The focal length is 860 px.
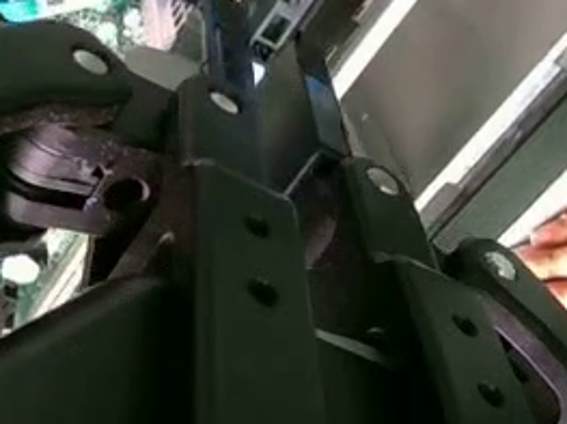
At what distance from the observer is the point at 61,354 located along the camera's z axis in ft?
0.249

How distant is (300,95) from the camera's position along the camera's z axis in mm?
143

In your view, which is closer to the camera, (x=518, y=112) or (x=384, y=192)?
(x=384, y=192)

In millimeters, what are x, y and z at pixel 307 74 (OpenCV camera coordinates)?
(4, -24, 147)

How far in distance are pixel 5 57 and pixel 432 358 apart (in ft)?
0.195

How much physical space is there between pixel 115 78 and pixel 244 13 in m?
0.045

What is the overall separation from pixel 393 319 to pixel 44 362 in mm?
43

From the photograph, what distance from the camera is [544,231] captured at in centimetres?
50.5

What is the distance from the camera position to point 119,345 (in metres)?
0.080

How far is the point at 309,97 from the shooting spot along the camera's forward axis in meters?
0.141

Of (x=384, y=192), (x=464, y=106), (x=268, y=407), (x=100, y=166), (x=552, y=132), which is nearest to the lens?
(x=268, y=407)

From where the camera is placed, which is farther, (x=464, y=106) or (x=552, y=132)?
(x=464, y=106)

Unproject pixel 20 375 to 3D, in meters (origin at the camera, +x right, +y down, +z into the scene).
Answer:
(-0.022, 0.014, 0.071)

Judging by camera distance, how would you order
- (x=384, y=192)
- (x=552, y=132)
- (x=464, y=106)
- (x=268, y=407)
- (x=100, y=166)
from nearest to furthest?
(x=268, y=407), (x=100, y=166), (x=384, y=192), (x=552, y=132), (x=464, y=106)

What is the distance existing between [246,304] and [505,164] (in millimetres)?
173

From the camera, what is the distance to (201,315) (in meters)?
0.079

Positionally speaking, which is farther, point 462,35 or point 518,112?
point 462,35

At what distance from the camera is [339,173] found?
12.9cm

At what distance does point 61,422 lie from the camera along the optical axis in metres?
0.070

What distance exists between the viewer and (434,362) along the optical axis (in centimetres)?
9.1

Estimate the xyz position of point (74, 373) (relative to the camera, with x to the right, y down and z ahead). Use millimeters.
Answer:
(-18, 14, 75)

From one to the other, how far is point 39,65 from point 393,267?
1.95 inches
